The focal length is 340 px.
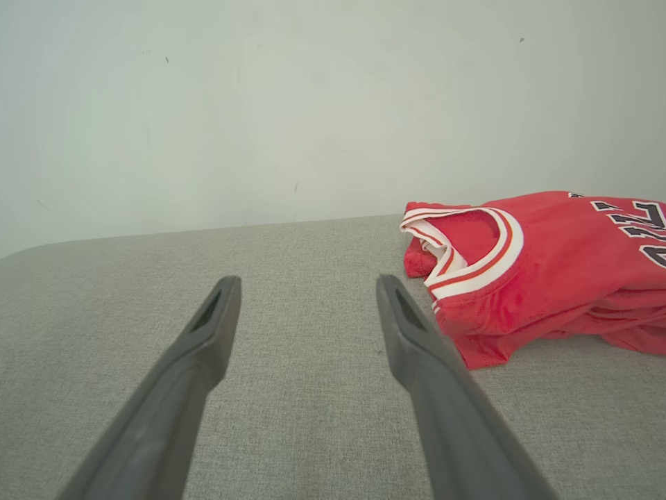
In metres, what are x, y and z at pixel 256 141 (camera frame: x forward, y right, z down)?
(0.611, -0.138, -0.196)

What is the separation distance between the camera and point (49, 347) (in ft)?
0.97

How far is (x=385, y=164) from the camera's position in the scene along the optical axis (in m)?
0.62

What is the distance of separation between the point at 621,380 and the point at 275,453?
0.741 ft

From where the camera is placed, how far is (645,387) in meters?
0.22

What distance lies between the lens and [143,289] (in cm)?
35.7

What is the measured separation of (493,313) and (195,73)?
584 mm

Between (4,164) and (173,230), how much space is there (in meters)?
0.38

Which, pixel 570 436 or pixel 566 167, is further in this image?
pixel 566 167

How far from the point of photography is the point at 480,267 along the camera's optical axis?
231 millimetres

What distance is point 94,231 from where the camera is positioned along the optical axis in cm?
72.9

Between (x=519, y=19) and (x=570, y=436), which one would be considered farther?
(x=519, y=19)

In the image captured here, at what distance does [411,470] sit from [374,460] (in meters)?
0.02

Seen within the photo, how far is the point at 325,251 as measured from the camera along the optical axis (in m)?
0.39

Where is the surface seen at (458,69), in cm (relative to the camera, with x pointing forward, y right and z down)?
(53.7, 19.6, -28.3)

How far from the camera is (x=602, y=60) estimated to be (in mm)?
518

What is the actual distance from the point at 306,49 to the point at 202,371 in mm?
573

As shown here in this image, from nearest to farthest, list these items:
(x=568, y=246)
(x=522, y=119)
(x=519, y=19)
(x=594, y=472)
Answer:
1. (x=594, y=472)
2. (x=568, y=246)
3. (x=519, y=19)
4. (x=522, y=119)

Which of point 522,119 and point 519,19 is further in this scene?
point 522,119

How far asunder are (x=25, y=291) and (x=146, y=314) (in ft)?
0.69

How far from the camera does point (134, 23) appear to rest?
0.53 meters

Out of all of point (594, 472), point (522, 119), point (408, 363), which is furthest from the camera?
point (522, 119)

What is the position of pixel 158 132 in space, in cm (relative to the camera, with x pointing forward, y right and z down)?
(61.3, -32.2, -21.7)
